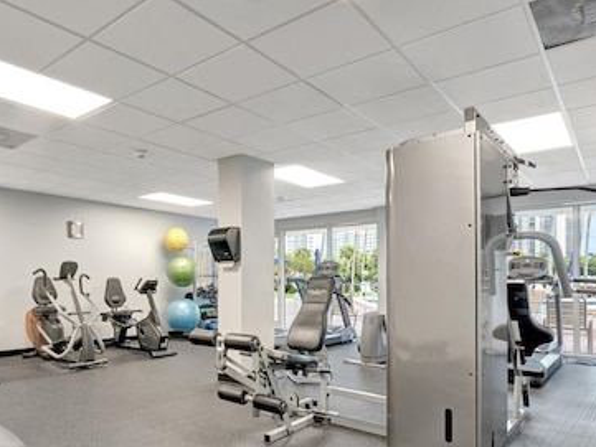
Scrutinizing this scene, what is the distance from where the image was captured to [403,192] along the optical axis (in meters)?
3.20

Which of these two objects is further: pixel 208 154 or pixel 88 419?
pixel 208 154

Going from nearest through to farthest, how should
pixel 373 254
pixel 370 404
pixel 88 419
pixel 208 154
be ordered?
pixel 88 419 < pixel 370 404 < pixel 208 154 < pixel 373 254

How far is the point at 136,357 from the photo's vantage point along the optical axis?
6523 mm

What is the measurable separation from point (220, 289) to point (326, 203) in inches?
153

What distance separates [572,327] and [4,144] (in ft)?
27.8

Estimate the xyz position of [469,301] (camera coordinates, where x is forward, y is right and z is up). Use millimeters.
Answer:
(2921, 1020, -497)

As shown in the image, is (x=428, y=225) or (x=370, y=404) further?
(x=370, y=404)

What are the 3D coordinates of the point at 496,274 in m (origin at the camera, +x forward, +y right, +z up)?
(3.30, 1.31, -0.37)

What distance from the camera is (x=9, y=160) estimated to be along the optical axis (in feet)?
16.5

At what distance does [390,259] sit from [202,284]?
7.24 meters

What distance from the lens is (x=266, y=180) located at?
5.74 meters

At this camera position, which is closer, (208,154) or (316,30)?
(316,30)

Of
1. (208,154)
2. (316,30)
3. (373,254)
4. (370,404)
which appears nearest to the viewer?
(316,30)

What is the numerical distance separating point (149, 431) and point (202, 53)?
9.28 ft

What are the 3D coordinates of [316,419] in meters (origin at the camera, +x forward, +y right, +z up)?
(3.71, 0.14, -1.68)

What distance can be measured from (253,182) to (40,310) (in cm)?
390

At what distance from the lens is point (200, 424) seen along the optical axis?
3.48 m

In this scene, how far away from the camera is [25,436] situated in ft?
9.82

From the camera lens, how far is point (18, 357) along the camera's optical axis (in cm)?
623

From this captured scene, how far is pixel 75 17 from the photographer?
8.01 feet

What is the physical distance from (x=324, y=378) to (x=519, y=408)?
5.41 feet

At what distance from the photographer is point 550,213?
27.1 feet
